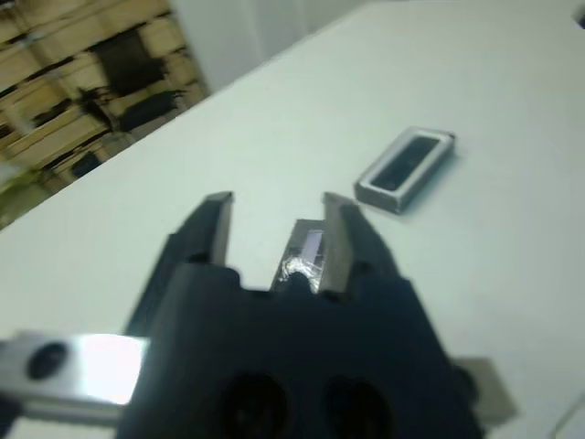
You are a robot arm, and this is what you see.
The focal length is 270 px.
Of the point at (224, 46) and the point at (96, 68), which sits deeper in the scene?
The point at (224, 46).
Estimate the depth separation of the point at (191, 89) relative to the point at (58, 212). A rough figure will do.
Around 2.0 meters.
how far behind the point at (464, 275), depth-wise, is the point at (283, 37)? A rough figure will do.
Around 2.5 meters.
